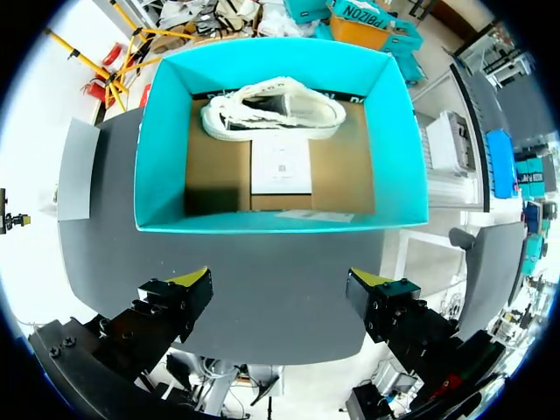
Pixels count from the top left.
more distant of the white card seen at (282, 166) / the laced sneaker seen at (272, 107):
white card
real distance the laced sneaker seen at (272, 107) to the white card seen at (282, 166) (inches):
4.5
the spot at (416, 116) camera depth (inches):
7.8
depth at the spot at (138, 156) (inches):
7.5
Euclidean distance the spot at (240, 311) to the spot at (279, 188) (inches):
10.9
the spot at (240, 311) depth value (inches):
13.8
